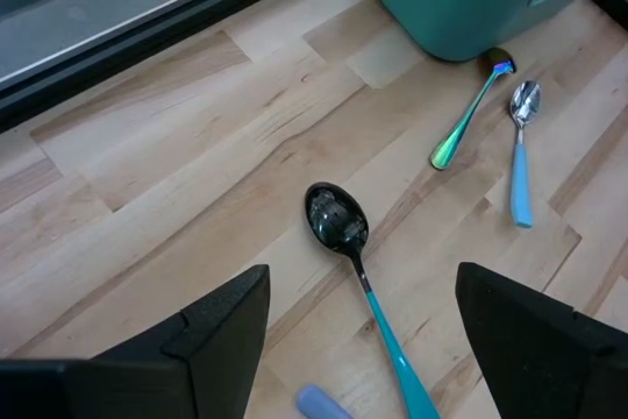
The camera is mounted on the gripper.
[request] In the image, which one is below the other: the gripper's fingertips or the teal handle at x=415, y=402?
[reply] the teal handle at x=415, y=402
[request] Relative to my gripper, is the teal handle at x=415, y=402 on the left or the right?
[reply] right
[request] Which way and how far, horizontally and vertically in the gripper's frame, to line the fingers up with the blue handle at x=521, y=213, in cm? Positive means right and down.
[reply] 14.6, 5.1
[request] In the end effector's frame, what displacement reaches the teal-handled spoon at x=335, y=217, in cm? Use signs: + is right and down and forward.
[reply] -0.7, 4.2, 16.3
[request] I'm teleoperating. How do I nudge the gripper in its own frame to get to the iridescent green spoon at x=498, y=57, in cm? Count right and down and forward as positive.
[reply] 15.8, -7.3, 31.1
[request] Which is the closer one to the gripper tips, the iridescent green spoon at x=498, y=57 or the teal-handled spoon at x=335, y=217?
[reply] teal-handled spoon
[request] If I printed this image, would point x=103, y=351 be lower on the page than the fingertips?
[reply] yes
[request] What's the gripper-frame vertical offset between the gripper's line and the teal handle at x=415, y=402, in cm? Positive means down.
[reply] 14.9
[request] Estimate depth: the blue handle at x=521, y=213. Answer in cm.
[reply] 30.8
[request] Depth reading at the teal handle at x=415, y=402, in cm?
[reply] 25.0
